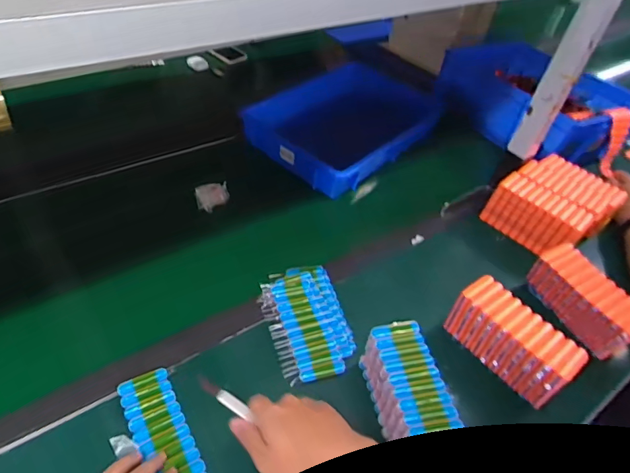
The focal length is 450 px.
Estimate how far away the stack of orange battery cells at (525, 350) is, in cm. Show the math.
Opposite edges: (459, 294), (567, 384)
True span ≈ 20.0 cm
Span in the image = √((567 - 459)² + (384 - 294)²) = 141 px
Depth = focal length × true span / span in the image = 450 × 20.0 / 141 = 63.8 cm
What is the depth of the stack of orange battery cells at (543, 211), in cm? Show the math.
Opposite edges: (505, 177), (593, 232)
True span ≈ 20.9 cm
Span in the image = √((593 - 505)² + (232 - 177)²) = 104 px
Depth = focal length × true span / span in the image = 450 × 20.9 / 104 = 90.4 cm
